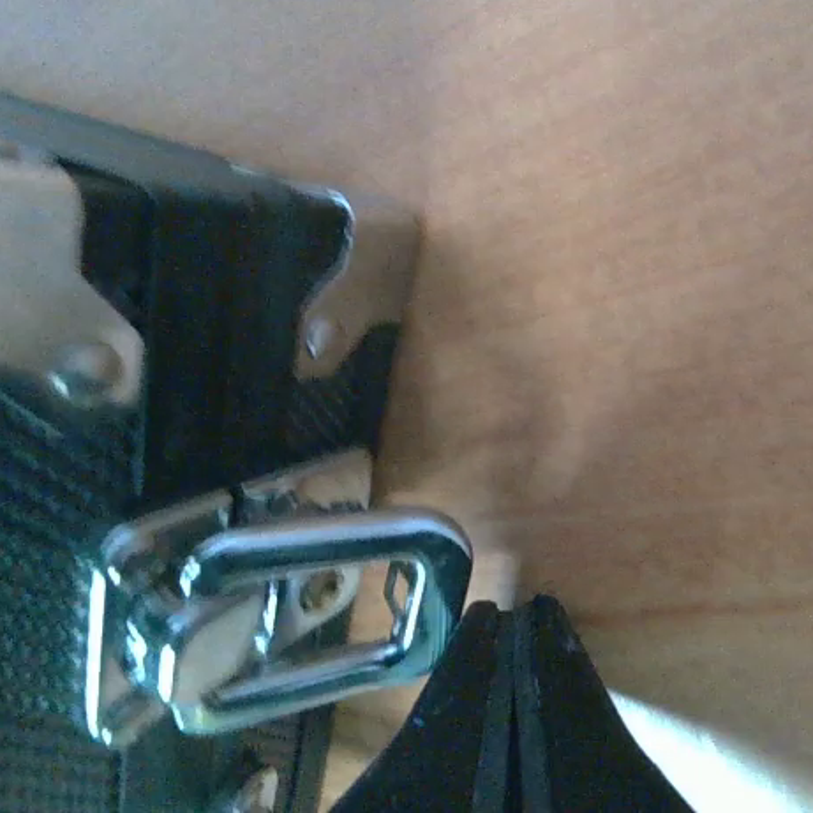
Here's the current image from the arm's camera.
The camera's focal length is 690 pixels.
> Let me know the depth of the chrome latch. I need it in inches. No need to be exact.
3
